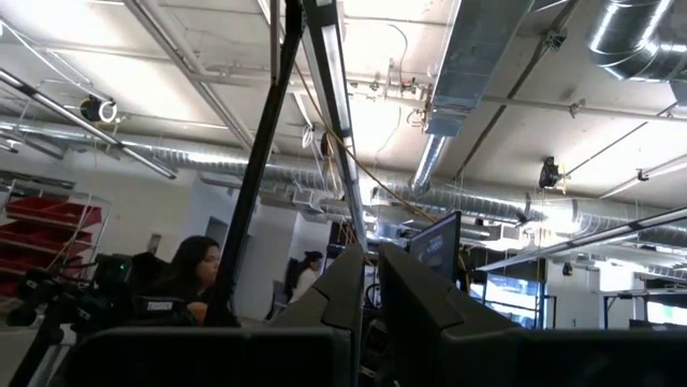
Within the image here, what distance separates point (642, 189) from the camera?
143.79 inches

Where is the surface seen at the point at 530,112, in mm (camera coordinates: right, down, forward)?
(1653, -723, 3005)

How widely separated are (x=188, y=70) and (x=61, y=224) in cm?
262.5

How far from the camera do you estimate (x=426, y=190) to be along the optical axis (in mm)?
4337

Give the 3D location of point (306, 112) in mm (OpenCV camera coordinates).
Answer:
(-369, -893, 3741)

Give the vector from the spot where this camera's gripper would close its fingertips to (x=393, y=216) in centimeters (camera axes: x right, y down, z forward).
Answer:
(78.6, 30.0, 517.7)

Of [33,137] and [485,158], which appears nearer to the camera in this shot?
[485,158]

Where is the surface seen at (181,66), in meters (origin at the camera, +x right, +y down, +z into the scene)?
(-1.371, -1.116, 2.983)

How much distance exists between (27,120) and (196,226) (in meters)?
2.529

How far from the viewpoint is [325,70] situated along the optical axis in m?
2.180

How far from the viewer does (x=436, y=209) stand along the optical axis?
4457 mm

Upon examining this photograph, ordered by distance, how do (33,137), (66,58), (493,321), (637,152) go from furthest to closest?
1. (33,137)
2. (66,58)
3. (637,152)
4. (493,321)

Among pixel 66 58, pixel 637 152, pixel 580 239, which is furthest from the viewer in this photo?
pixel 580 239

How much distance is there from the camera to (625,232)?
3.740m

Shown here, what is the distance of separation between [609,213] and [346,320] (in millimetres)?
4870

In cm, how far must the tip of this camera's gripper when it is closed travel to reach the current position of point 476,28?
213.5

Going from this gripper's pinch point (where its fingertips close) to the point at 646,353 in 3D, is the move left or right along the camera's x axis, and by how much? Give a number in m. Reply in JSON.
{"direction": "right", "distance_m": 0.021}

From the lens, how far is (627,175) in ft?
11.457

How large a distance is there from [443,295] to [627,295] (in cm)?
625.9

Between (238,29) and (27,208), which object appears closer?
(238,29)

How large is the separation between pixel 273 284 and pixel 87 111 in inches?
129.36

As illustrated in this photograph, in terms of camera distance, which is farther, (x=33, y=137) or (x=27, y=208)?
(x=33, y=137)

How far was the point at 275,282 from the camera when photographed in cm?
534.0

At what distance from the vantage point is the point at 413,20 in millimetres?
2347

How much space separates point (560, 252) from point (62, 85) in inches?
257.05

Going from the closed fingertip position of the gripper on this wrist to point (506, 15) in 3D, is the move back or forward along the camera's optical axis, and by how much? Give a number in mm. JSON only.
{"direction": "forward", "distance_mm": 1667}

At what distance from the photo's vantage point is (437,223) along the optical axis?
1382mm
